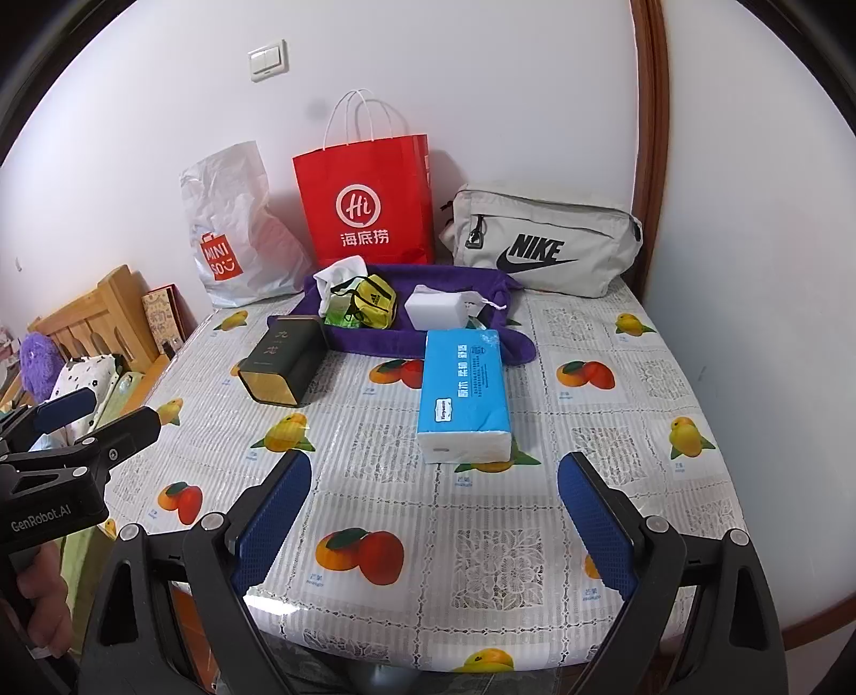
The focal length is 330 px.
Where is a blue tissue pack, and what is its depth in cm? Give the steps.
Position in the image: (465, 423)
Edges: (421, 396), (505, 396)
Size in the image = 505 - 421 = 84 px
Physical size ≈ 8.3 cm
Depth = focal length * physical size / size in the image = 330 * 8.3 / 84 = 32.6 cm
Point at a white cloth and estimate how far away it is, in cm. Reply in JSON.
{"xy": [352, 266], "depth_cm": 55.9}
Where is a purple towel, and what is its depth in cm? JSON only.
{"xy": [396, 341], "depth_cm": 44.5}
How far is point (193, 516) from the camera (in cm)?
27.6
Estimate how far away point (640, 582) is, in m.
0.050
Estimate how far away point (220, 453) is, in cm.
34.4
